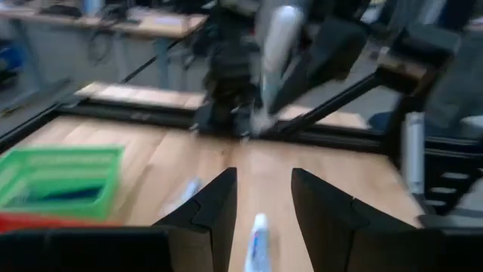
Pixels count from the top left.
Operator: Please estimate how far the tube seen at <257, 245> lies ahead of the gripper tips along its pointing axis. Tell me briefly.
Robot: Looks like 15.5 centimeters.
Operator: Compute the up-down displacement of the tube seen at <257, 245> from the gripper's pointing axis in the tool frame. Tell me briefly.
Robot: A correction of 18.5 centimeters down.
